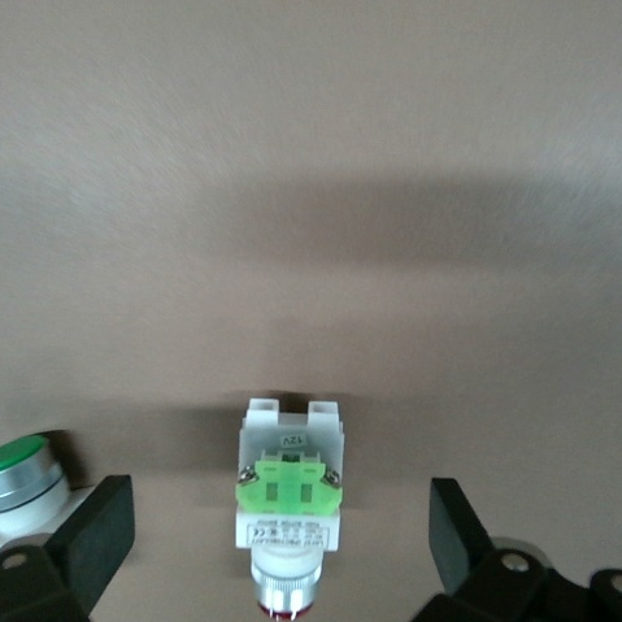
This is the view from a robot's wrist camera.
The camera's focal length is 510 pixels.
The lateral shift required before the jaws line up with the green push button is 10.0 cm left.
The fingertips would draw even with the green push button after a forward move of 1.9 cm.
